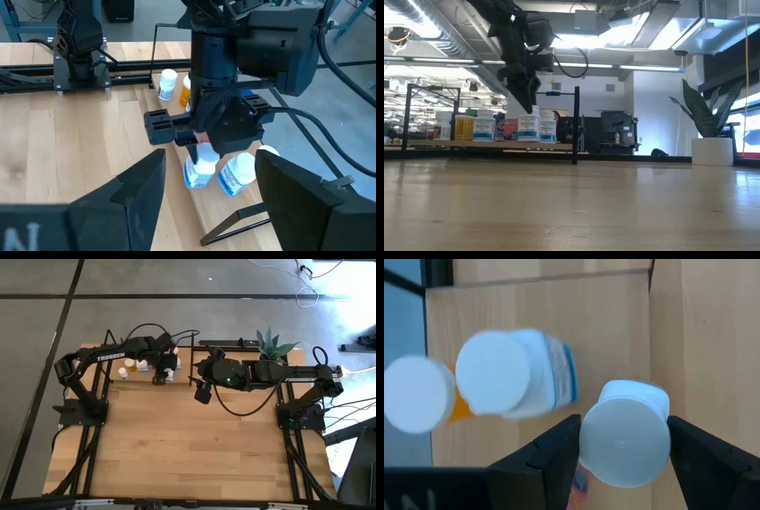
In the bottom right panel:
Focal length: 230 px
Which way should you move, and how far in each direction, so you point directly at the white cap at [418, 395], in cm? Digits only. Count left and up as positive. 12.0, 0.5
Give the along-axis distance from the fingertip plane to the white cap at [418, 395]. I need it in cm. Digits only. 2.5
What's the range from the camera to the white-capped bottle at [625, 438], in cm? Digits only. 9.6
